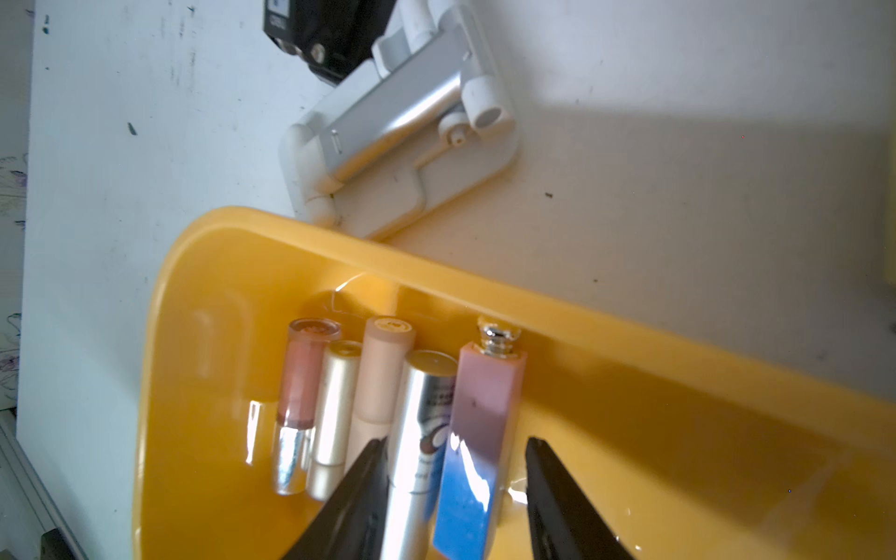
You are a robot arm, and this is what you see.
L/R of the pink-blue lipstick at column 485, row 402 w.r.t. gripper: Right
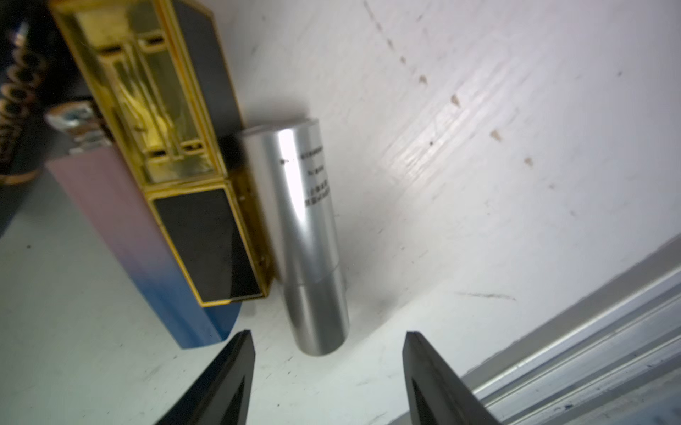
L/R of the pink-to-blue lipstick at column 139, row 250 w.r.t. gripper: Left
